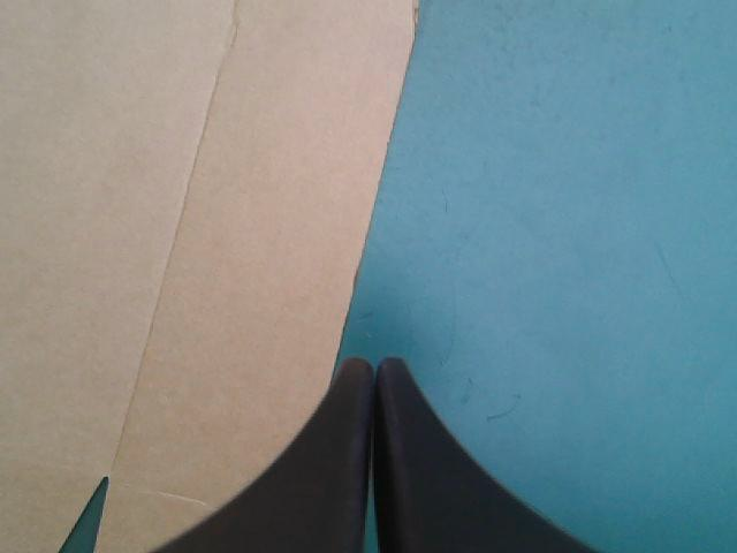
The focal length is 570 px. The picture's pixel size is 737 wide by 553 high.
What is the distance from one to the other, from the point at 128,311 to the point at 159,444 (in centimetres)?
6.9

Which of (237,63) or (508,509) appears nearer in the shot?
(508,509)

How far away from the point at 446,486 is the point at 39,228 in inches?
11.48

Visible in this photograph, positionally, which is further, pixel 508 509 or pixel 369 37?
pixel 369 37

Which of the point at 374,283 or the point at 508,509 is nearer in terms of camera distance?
the point at 508,509

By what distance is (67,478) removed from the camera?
0.287 meters

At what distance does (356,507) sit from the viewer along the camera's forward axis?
0.068m

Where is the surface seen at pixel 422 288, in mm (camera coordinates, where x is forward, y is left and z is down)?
(299, -29, 20)

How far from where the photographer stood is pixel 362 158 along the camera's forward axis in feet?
1.001

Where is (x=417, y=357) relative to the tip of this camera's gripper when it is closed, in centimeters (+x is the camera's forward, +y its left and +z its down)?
(17.5, -2.5, 2.4)

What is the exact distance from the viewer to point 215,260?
0.980 ft

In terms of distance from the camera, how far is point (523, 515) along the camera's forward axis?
6.8 cm

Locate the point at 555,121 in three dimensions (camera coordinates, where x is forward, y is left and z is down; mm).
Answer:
(307, -101, -69)

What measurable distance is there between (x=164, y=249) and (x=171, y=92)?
8.4cm

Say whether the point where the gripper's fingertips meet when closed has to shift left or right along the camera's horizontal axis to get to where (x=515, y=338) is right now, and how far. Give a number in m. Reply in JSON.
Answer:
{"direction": "right", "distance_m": 0.076}

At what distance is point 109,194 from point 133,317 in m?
0.066

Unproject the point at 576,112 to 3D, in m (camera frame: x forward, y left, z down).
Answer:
(0.307, -0.112, -0.074)

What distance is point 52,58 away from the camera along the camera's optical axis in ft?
1.010

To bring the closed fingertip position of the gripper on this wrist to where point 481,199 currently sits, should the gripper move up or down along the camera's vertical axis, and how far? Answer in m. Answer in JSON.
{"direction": "up", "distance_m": 0.059}

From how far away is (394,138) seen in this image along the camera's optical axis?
30.7 cm

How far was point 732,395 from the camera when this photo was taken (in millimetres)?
294

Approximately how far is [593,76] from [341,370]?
26.4 cm

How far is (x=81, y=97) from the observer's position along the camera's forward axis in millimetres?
306

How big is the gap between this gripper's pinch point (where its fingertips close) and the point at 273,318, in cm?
18.1

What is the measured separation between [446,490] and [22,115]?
31.8 cm
